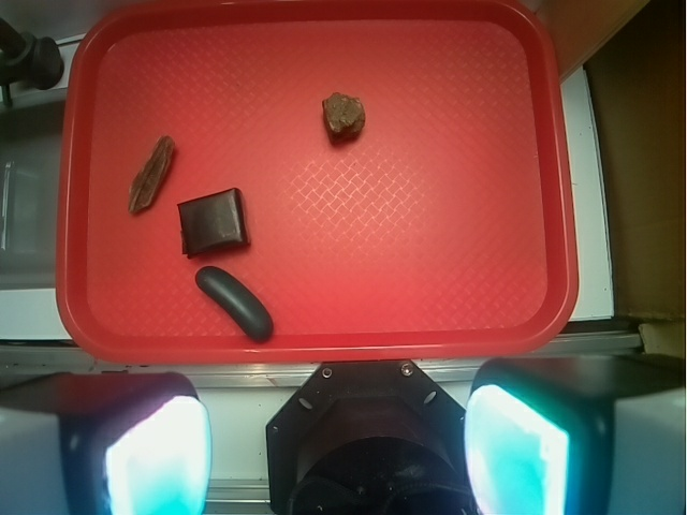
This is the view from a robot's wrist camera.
**Question:** From this vantage point, how far off is the spot at pixel (380,33)? Roughly is fine.
**Answer:** 281 millimetres.

**Question:** Estimate the camera's range to the spot at pixel (30,299). Roughly is fine.
**Answer:** 283 millimetres.

**Question:** How far away does the spot at pixel (254,160) sit from the point where this was shot? Roughly is fine.
**Answer:** 277 millimetres.

